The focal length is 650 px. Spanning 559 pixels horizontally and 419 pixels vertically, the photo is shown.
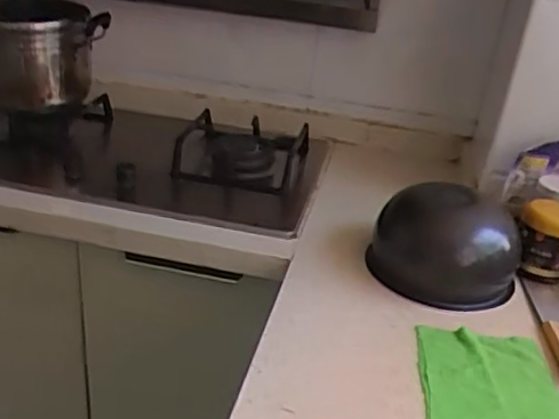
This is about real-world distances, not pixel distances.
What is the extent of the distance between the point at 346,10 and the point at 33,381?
0.991 metres

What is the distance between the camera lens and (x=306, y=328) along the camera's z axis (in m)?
0.890

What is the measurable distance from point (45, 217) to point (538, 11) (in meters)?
0.870

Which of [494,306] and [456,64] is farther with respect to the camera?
[456,64]

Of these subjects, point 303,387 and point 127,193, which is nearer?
point 303,387

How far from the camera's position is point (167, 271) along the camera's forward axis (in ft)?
3.570

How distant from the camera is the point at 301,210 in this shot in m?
1.124

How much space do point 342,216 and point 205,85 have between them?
19.82 inches

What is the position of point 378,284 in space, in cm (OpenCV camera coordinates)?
(14.7, 11.2, 96.8)

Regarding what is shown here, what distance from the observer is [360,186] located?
4.028ft

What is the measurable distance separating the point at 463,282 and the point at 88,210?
2.020 ft

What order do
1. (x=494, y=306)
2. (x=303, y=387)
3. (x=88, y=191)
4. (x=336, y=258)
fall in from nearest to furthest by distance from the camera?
1. (x=303, y=387)
2. (x=494, y=306)
3. (x=336, y=258)
4. (x=88, y=191)

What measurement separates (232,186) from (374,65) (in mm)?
412

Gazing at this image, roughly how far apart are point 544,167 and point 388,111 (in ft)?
1.341

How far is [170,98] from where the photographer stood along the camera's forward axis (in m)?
1.502

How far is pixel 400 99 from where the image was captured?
1.409m

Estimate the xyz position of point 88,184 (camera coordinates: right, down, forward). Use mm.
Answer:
(-351, -46, 1181)

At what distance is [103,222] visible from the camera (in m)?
1.079

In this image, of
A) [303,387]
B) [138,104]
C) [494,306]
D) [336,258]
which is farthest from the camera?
[138,104]

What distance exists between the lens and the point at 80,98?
1310 mm

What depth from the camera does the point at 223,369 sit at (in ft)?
3.885

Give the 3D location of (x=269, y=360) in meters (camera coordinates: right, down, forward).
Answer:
(-0.013, 0.189, 0.809)

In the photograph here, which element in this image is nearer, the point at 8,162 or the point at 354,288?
the point at 354,288
